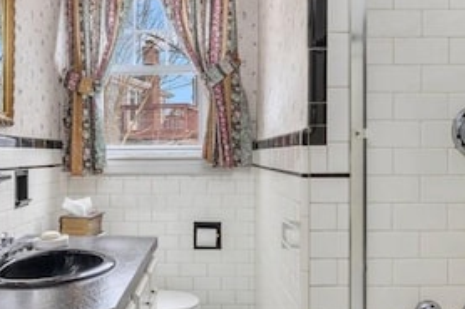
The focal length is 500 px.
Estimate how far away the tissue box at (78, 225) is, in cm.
237.3
